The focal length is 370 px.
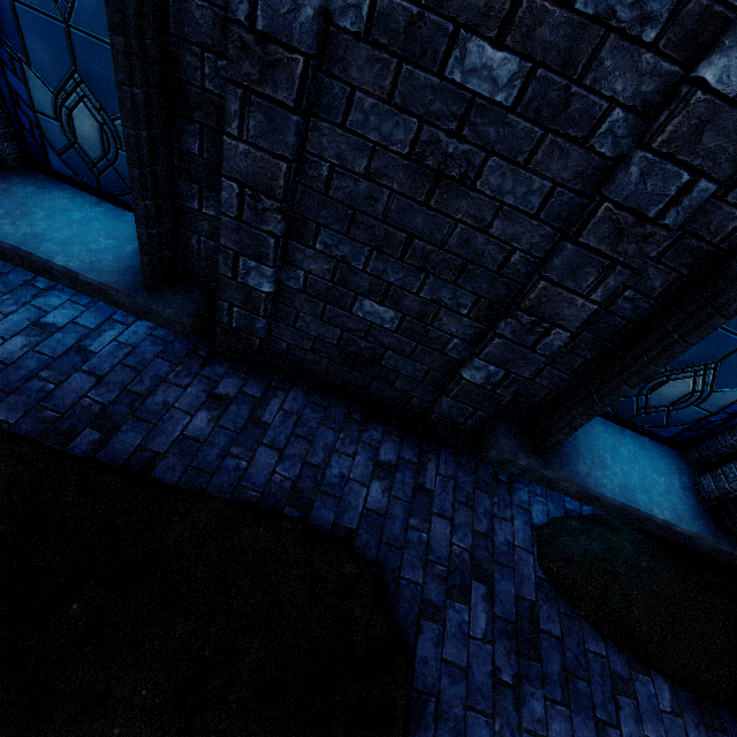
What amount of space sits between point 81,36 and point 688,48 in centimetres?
332

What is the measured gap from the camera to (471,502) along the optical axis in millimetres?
3207

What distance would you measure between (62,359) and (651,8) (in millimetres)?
3978

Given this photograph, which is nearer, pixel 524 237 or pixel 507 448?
pixel 524 237

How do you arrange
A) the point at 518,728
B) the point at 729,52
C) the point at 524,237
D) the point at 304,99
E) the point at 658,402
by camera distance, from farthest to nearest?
1. the point at 658,402
2. the point at 518,728
3. the point at 524,237
4. the point at 304,99
5. the point at 729,52

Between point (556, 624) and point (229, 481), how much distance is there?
266 centimetres

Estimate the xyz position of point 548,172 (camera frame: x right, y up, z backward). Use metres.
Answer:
(0.92, 1.00, -1.88)

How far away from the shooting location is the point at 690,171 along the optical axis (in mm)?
1693

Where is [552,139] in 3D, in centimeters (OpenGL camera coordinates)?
(89, 111, -179)

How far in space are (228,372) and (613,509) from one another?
11.3 feet

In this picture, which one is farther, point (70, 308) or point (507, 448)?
point (70, 308)

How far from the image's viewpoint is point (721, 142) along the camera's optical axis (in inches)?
63.1

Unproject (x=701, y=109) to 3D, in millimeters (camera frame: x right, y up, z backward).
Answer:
(1402, 1087, -1550)

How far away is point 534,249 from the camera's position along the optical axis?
2.16m

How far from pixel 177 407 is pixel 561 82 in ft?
10.2

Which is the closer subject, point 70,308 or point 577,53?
point 577,53

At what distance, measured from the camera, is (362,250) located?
2422 millimetres

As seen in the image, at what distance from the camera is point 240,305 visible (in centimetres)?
292

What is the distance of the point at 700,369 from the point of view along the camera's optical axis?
2.85 meters

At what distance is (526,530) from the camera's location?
3.21m

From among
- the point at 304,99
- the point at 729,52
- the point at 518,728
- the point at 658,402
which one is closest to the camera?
the point at 729,52

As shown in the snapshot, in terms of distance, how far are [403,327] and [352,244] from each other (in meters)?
0.71

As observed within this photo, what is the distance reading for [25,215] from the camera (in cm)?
281
